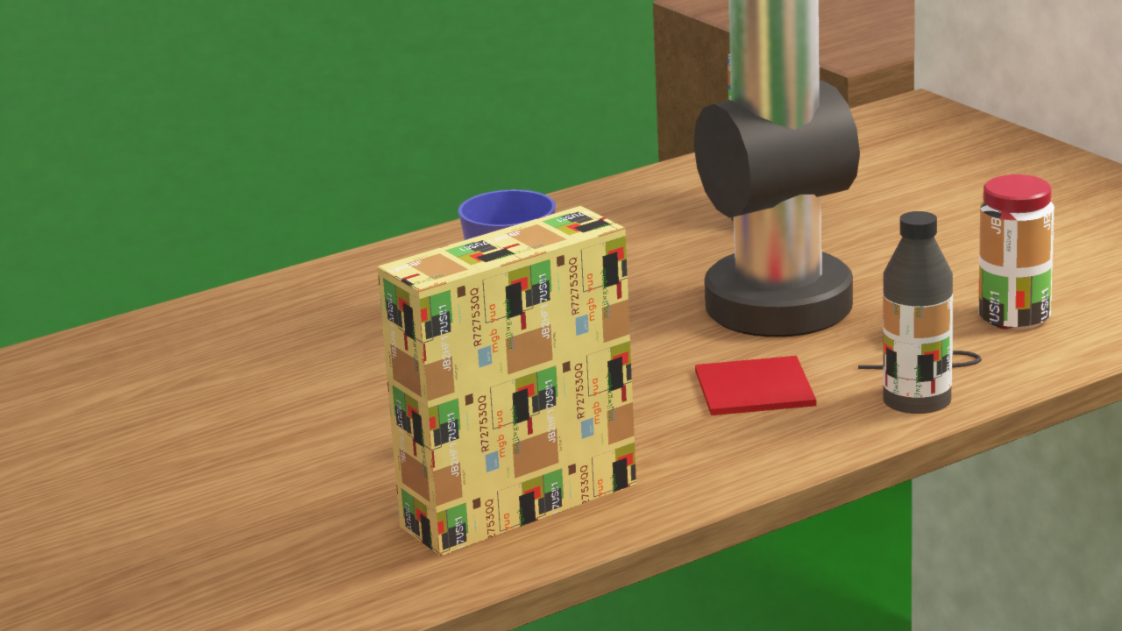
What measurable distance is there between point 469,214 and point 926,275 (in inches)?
18.04

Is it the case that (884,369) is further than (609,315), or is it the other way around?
(884,369)

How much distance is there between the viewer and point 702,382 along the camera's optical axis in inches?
85.89

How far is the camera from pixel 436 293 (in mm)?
1862

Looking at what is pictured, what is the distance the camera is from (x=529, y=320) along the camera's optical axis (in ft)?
6.29

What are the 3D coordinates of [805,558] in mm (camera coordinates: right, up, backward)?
(317, -316, -3335)

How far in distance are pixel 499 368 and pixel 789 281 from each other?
0.45m

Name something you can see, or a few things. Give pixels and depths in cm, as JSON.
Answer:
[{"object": "tile", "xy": [755, 385], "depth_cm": 217.2}, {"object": "bottle", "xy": [917, 320], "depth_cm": 208.6}]

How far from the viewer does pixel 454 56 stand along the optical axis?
17.464 feet

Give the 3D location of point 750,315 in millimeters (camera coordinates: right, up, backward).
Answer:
(168, 0, -2267)

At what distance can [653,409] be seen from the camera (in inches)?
84.75

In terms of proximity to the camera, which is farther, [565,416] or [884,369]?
[884,369]

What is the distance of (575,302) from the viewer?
193.8cm

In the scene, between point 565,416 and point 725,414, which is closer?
point 565,416

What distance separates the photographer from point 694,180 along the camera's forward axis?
263.6 centimetres

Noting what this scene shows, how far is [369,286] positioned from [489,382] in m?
0.53

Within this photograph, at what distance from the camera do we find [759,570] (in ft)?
10.87

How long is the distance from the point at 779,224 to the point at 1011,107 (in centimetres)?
58.1
